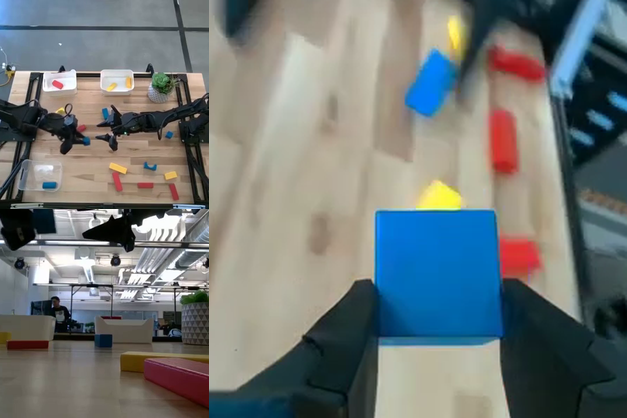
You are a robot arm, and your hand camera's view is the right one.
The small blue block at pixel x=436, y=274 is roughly 29 millimetres across.
